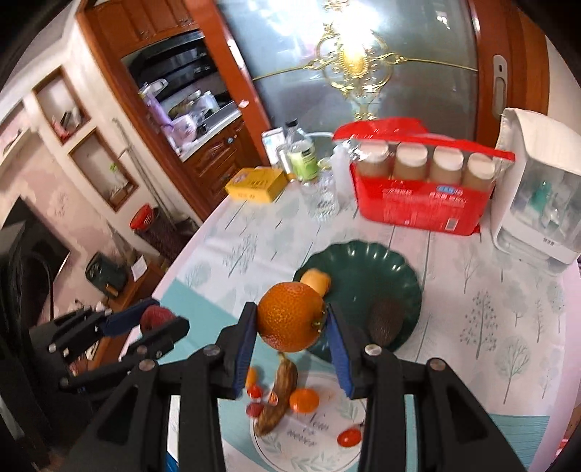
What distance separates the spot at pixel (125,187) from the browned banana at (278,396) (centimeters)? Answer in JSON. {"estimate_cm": 173.9}
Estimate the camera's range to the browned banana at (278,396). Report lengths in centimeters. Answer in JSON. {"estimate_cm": 29.5}
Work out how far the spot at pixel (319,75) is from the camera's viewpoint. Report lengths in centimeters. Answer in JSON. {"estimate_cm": 43.7}
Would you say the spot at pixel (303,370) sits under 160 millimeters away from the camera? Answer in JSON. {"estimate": false}
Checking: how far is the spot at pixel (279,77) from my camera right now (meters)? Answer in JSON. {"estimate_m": 0.486}
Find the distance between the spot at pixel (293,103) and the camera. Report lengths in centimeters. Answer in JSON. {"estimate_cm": 54.6}
